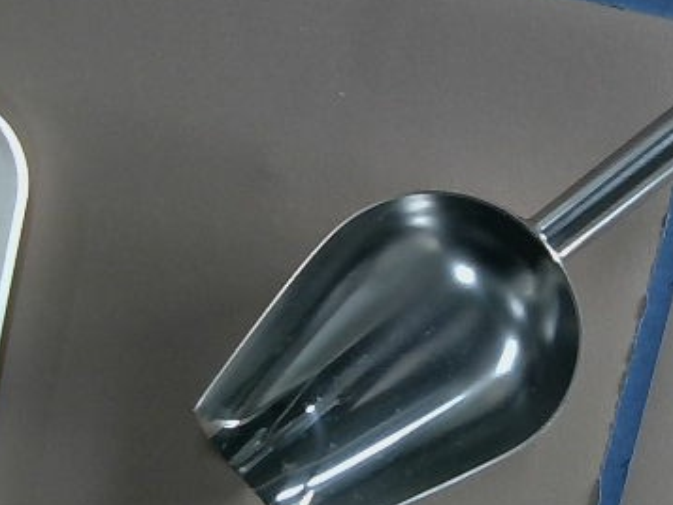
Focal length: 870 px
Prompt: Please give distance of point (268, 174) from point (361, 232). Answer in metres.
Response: 0.058

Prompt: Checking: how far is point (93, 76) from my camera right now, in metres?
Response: 0.342

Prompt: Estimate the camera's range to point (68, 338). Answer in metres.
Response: 0.346

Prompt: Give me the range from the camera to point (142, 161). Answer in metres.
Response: 0.341

